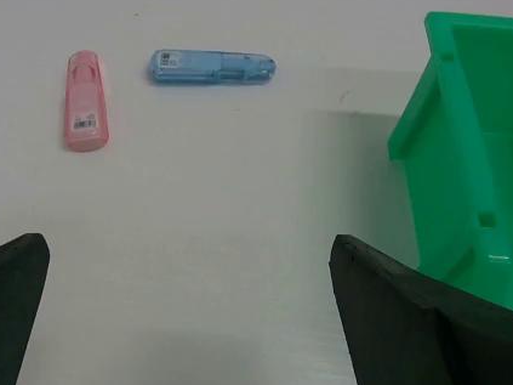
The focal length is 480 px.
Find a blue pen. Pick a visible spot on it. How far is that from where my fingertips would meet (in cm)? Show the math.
Where the fingertips would meet: pixel (186, 244), depth ≈ 14.9 cm
Blue pen: pixel (172, 67), depth ≈ 31.5 cm
Ahead = object depth − fingertip depth = 31.5 − 14.9 = 16.6 cm
Right of the fingertips ≈ -1.5 cm
Down from the fingertips ≈ -9.9 cm
Total distance = √(ahead² + right² + down²) = √(16.6² + (-1.5)² + (-9.9)²) = 19.4 cm
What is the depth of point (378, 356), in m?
0.11
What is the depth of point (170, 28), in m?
0.36
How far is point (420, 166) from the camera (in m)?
0.26
